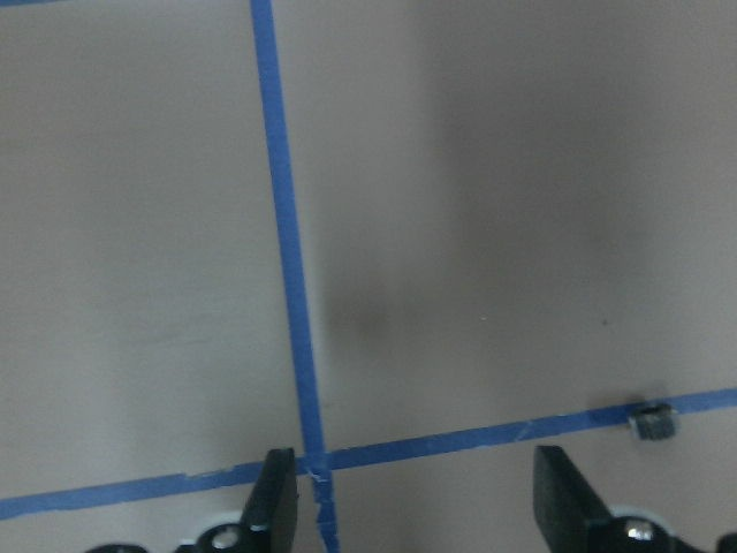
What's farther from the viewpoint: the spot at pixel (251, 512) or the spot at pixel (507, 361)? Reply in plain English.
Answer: The more distant is the spot at pixel (507, 361).
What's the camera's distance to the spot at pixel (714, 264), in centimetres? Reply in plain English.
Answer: Approximately 27.3cm.
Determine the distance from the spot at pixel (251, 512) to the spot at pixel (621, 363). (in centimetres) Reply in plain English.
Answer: Looks like 21.7cm.
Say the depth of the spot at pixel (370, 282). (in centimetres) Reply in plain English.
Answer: I'd estimate 26.1cm.
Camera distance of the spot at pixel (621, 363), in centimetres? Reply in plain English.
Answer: That's 27.1cm.
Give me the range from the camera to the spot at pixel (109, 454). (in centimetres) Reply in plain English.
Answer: Estimated at 25.5cm.
